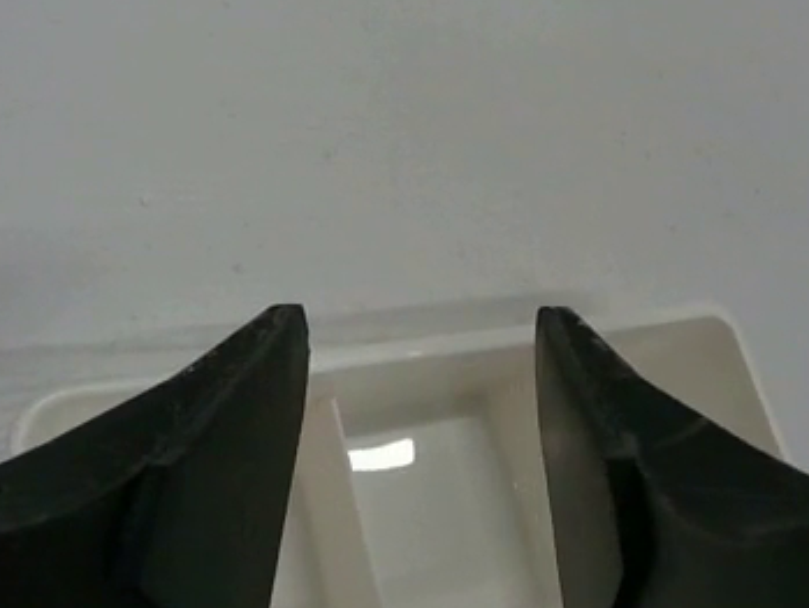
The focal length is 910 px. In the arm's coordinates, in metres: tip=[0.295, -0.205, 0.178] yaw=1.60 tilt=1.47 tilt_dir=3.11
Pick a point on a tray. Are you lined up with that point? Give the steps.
Tray: at (418, 516)
Going straight down, the gripper lands at: (162, 546)
Error right in the picture ≈ 0.088 m
Error up in the picture ≈ 0.020 m
Picture right, in the arm's axes = (cos(yaw), sin(yaw)) = (cos(1.60), sin(1.60)) = (-0.029, 1.000)
Picture up, in the arm's axes = (-sin(yaw), cos(yaw)) = (-1.000, -0.029)
Move = error right * picture right + error up * picture up = 0.088 * (-0.029, 1.000) + 0.020 * (-1.000, -0.029) = (-0.023, 0.087) m
Goal = tip + move = (0.295, -0.205) + (-0.023, 0.087) = (0.272, -0.118) m
Length of the move = sqrt((-0.023)^2 + 0.087^2) = 0.090 m
Lined up (within 0.02 m)? 0.090 >= 0.02, so no
